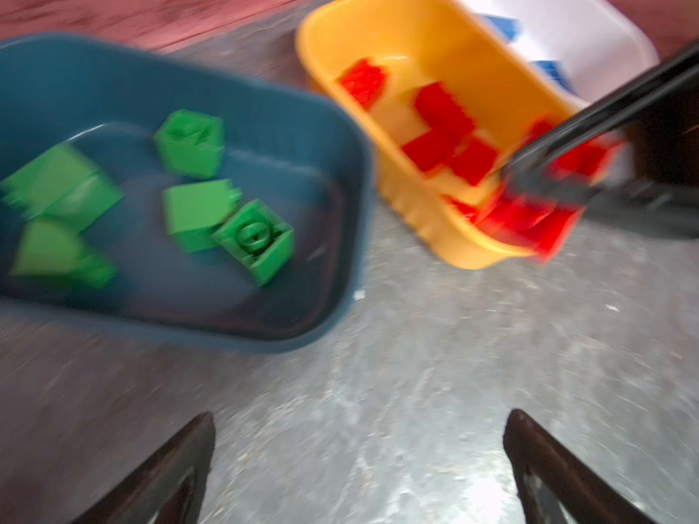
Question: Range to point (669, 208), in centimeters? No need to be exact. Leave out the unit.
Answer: 10

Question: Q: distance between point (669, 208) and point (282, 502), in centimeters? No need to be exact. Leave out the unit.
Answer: 23

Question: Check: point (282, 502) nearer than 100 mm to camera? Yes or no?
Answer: No

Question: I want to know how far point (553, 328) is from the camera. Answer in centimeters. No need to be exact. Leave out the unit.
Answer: 24

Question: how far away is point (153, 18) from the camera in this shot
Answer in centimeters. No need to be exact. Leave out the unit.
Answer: 29

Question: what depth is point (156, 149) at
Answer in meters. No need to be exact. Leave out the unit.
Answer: 0.24

